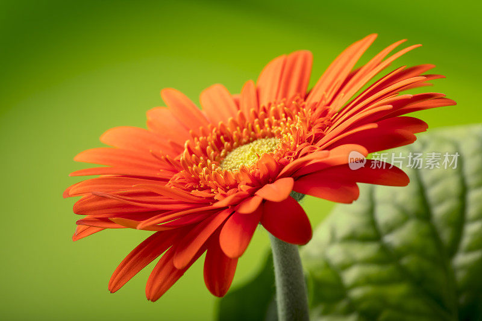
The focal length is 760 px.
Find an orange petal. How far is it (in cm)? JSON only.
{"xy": [141, 258], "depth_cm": 17.1}
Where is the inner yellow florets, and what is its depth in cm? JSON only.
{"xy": [249, 153], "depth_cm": 21.4}
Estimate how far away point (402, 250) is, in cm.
23.5
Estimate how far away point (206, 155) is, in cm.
22.1
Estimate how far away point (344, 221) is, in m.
0.245
